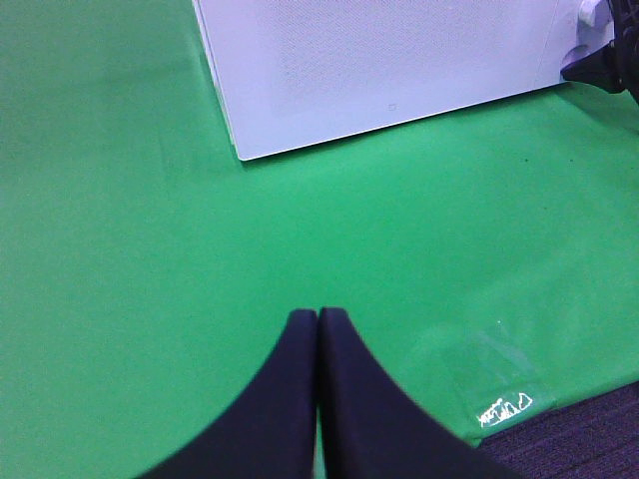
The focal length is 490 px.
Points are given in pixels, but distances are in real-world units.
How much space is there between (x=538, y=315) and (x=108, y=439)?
0.331 metres

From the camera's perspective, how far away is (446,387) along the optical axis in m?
0.355

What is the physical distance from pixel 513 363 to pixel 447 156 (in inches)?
9.00

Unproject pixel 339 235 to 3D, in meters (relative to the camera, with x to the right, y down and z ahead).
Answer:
(0.021, 0.016, 0.455)

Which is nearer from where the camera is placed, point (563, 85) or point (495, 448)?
point (495, 448)

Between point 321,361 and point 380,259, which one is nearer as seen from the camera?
point 321,361

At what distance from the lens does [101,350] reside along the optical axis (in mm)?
396

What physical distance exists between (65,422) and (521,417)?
322 millimetres

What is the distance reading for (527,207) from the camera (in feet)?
1.514

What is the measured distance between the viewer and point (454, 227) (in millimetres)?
452

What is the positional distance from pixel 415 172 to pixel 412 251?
4.05 inches

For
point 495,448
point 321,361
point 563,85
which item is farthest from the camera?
point 563,85

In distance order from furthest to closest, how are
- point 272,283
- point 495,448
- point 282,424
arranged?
point 272,283, point 495,448, point 282,424

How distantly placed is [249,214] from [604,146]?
367 mm

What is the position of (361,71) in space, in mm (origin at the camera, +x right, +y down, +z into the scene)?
(43, -141, 475)

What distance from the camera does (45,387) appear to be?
0.379m

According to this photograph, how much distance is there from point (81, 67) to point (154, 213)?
32.5 centimetres

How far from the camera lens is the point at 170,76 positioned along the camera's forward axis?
65.6 centimetres

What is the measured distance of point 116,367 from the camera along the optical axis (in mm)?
385

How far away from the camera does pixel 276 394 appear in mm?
80

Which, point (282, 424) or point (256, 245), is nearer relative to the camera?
point (282, 424)

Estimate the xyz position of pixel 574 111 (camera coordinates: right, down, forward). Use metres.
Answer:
(0.282, -0.117, 0.547)

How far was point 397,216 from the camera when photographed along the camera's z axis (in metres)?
0.465
